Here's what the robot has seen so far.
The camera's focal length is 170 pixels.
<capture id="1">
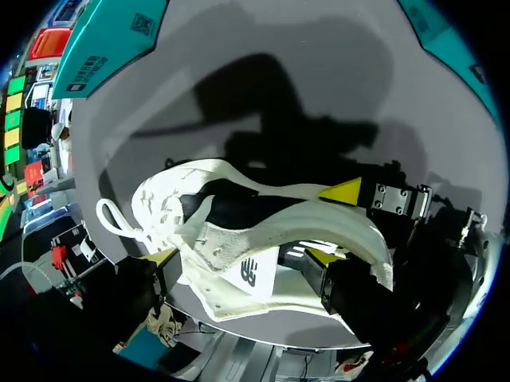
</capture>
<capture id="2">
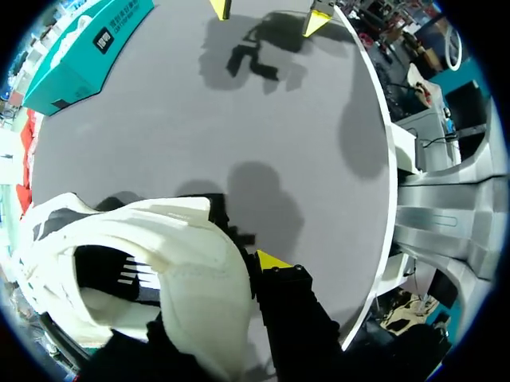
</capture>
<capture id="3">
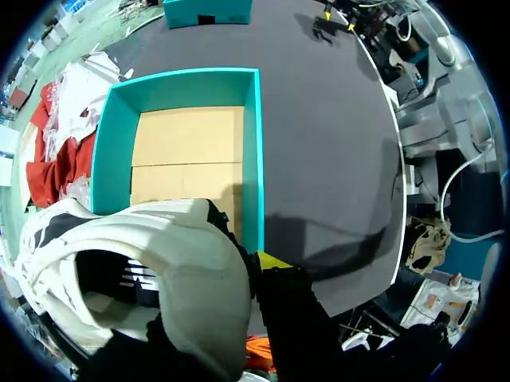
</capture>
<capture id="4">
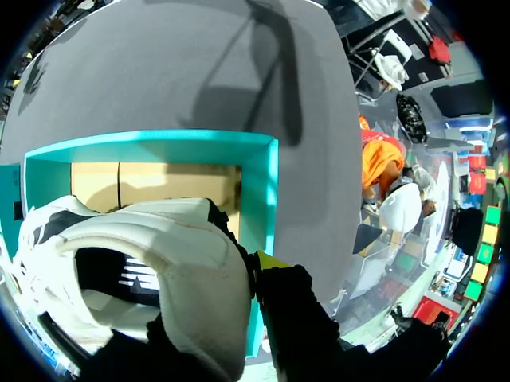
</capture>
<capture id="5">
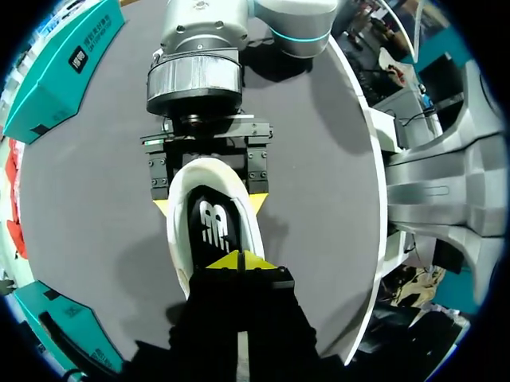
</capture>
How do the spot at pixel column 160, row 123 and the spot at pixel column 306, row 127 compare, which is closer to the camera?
spot at pixel column 160, row 123

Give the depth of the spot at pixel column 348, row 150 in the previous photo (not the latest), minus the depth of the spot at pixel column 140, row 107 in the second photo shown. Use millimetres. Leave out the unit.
103

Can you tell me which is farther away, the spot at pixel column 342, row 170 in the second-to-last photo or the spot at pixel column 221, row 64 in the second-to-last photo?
spot at pixel column 342, row 170 in the second-to-last photo

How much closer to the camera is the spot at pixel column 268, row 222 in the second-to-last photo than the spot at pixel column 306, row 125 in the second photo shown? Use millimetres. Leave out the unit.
98

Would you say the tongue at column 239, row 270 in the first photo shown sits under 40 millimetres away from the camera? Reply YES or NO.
NO

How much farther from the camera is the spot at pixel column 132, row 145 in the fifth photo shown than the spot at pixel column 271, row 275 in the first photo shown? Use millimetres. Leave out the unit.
114

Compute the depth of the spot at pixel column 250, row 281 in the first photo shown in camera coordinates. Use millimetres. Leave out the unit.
97

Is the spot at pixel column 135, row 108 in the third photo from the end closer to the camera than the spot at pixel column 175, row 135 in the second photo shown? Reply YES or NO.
NO

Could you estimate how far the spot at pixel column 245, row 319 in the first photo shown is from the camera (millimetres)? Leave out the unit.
272

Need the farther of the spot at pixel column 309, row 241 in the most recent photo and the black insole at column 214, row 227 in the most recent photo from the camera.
spot at pixel column 309, row 241 in the most recent photo

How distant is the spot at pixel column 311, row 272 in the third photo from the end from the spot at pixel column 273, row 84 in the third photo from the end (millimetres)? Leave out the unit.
517

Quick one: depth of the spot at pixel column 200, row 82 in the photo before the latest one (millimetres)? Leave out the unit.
248

